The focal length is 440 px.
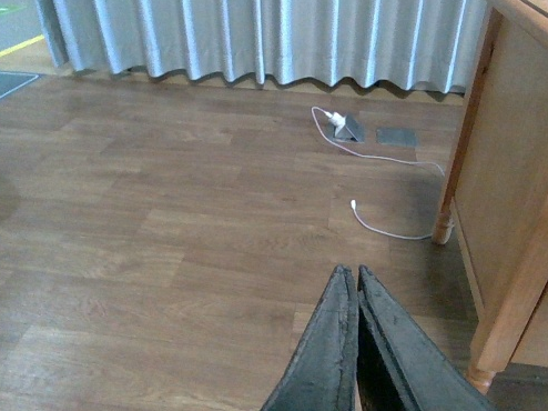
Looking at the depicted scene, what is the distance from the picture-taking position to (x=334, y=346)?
2.82 inches

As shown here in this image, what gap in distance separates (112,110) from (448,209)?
117.4cm

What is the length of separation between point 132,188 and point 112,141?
0.934ft

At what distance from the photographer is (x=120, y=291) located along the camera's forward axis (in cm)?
86.2

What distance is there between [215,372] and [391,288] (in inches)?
14.41

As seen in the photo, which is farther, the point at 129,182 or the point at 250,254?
the point at 129,182

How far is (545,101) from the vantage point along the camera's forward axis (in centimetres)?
44.0

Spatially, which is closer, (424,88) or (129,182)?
(129,182)

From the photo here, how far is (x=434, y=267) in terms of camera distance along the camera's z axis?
89.7cm

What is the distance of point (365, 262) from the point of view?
3.003 feet

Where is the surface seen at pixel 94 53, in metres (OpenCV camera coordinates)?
(-0.713, -0.605, 1.794)

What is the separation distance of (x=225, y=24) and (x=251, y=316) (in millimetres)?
1167

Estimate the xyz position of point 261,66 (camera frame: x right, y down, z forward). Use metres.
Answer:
(-0.047, -0.529, 1.678)

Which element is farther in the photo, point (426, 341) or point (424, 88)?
point (424, 88)

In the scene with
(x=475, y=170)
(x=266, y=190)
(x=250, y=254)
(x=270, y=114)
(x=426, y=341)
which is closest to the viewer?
(x=426, y=341)

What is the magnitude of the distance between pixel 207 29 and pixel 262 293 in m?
1.17

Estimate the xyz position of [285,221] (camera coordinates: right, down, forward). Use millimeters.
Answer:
(28, 37, 1031)

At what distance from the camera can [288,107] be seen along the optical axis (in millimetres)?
1582

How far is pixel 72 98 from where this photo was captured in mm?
1642

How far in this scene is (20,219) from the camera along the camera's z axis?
1.05m

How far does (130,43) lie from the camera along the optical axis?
1.74 meters

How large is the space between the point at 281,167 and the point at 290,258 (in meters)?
0.37

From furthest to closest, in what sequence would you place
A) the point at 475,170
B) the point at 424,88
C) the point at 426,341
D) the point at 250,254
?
the point at 424,88 → the point at 250,254 → the point at 475,170 → the point at 426,341
